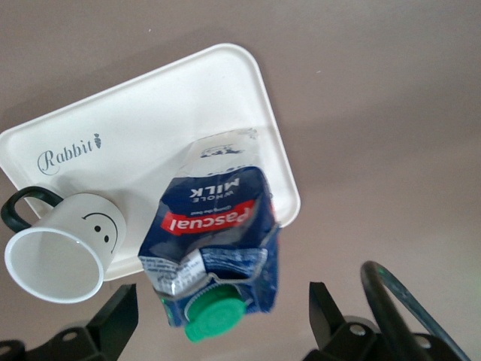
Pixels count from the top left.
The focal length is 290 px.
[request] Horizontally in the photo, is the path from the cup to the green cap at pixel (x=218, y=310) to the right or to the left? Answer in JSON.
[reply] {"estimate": "right"}
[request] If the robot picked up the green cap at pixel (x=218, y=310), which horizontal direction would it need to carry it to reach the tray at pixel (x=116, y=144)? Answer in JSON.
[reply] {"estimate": "left"}
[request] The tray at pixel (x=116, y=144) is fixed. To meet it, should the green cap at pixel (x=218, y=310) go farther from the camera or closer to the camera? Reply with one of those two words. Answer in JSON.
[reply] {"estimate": "farther"}
